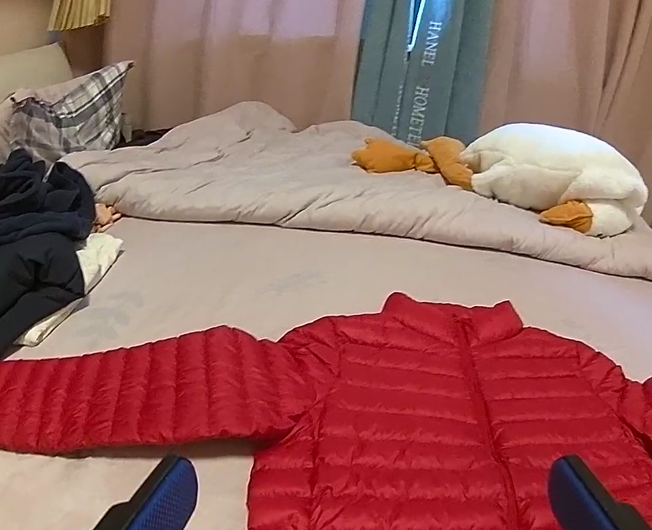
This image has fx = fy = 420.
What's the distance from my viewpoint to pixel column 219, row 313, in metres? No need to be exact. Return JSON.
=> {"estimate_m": 0.56}
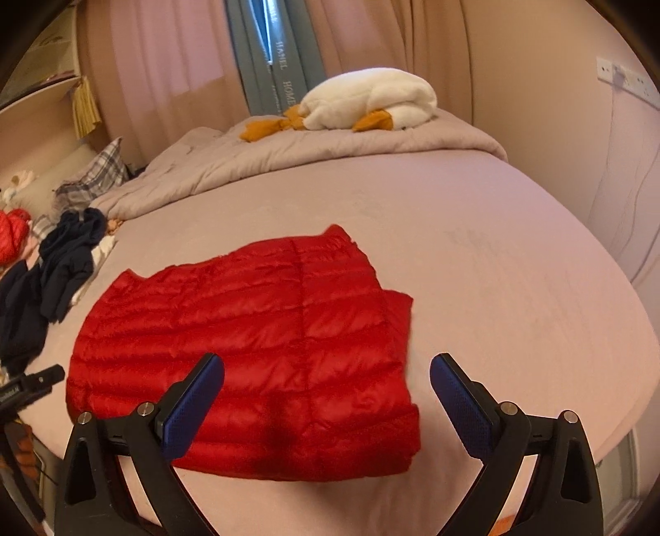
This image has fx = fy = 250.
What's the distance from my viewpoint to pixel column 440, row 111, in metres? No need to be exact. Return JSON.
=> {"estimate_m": 0.80}
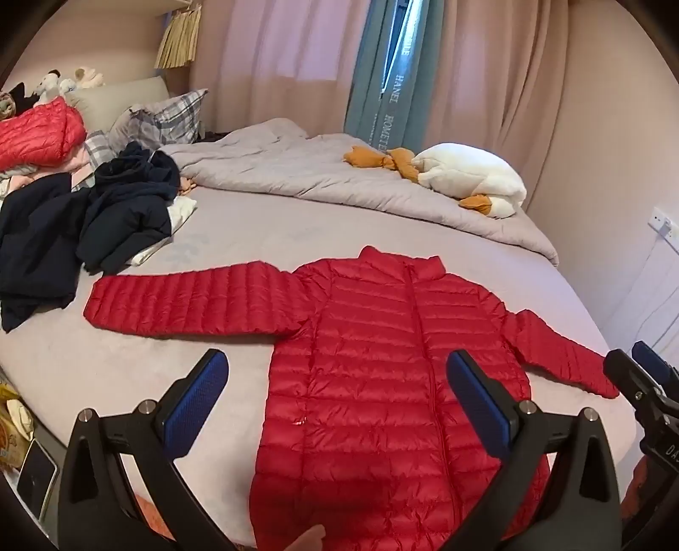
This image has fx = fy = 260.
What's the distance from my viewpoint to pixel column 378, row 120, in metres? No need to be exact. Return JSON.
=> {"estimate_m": 1.25}
